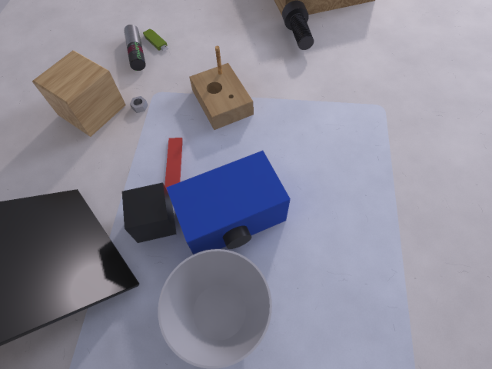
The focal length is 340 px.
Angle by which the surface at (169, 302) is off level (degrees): 66
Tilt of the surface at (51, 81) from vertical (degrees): 90
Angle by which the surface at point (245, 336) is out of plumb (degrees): 33
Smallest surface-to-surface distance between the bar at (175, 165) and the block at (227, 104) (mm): 35
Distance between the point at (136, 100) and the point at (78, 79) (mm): 64
